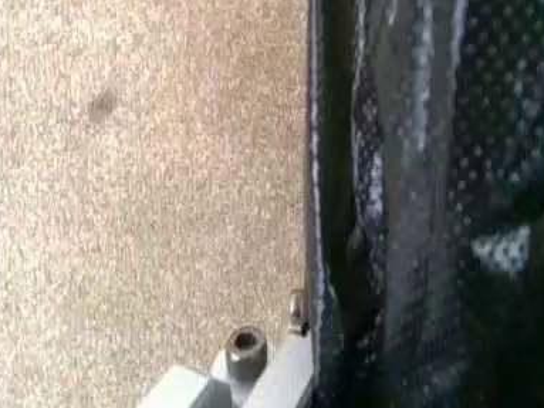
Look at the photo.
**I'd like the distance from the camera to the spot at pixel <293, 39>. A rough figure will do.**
around 32 cm

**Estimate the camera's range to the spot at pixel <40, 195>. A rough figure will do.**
around 30 cm

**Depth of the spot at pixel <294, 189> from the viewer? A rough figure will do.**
around 32 cm

